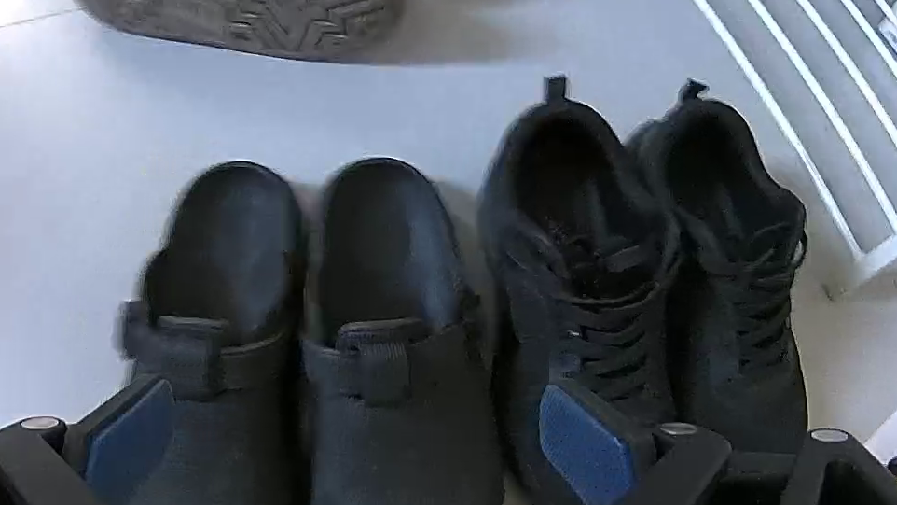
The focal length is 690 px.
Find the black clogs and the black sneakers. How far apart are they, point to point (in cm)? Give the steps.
Black clogs: pixel (398, 449), depth ≈ 35.8 cm
Black sneakers: pixel (651, 266), depth ≈ 35.7 cm
Gap in the image plane ≈ 17.0 cm
Depth gap = 35.8 - 35.7 = 0.1 cm
Straight-line distance = √(gap in the image plane² + depth gap²) = √(17.0² + 0.1²) = 17.0 cm
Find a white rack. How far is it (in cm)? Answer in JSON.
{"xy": [828, 42], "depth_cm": 52.6}
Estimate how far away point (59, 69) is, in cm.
56.5
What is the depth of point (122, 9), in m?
0.548
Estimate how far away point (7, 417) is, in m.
0.438
